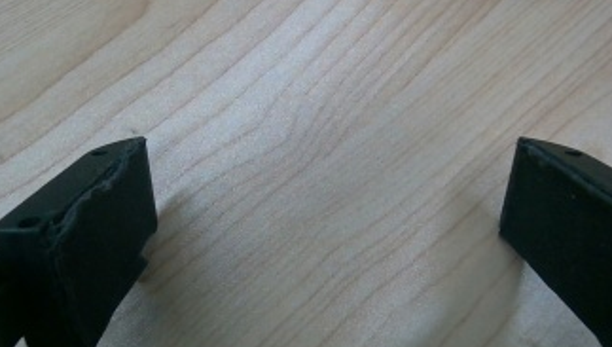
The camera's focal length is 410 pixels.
distance camera the spot at pixel (277,304)
[cm]
9.1 centimeters

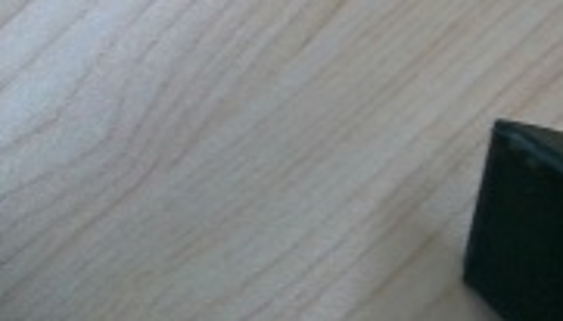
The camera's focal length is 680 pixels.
distance camera the spot at pixel (343,310)
[cm]
10.0 centimeters

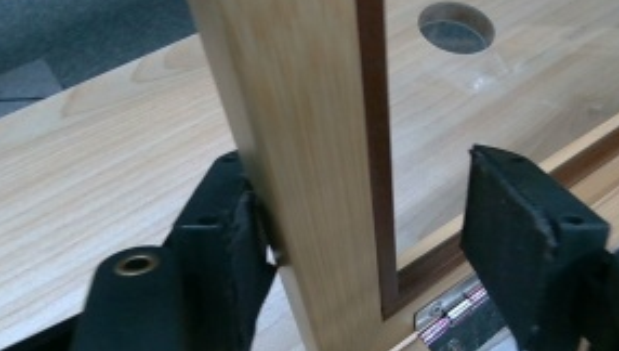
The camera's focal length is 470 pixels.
distance camera the spot at pixel (254,224)
[cm]
8.5 centimeters

